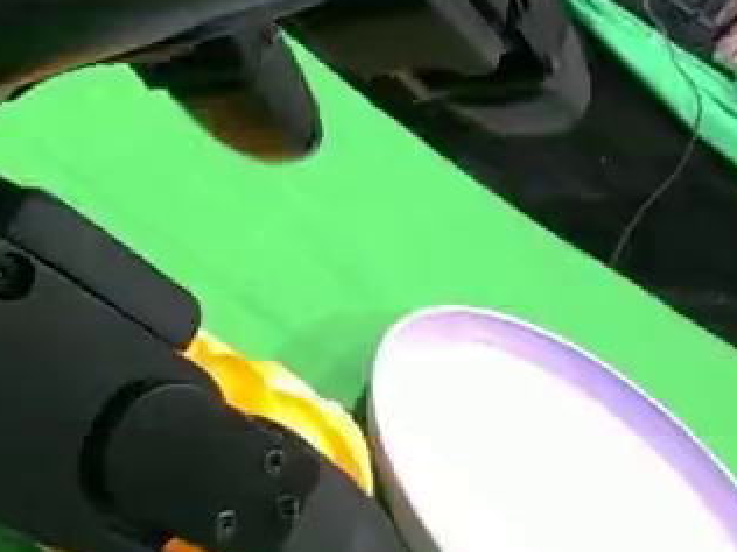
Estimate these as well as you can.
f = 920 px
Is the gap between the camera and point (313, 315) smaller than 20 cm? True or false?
False
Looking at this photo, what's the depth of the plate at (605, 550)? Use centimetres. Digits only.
33.7
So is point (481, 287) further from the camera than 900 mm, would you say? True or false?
False
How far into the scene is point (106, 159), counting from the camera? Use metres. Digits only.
0.371
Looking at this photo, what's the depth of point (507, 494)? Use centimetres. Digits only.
33.1
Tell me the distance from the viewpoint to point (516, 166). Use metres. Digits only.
1.074
